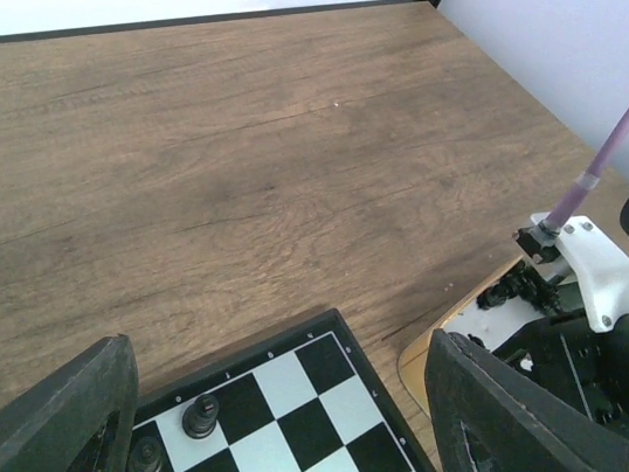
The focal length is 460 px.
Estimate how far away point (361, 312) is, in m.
0.35
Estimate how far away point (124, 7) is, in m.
0.52
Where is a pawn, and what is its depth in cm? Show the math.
Position in the image: (200, 416)
Opposite edges: (190, 405), (213, 428)
Size in the image = √((213 − 190)² + (428 − 405)²) = 33 px
Real size ≈ 1.8 cm
Depth = focal length × real size ÷ size in the image = 460 × 1.8 ÷ 33 = 25.1 cm
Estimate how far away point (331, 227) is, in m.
0.40
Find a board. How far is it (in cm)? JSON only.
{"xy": [306, 404], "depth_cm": 28.4}
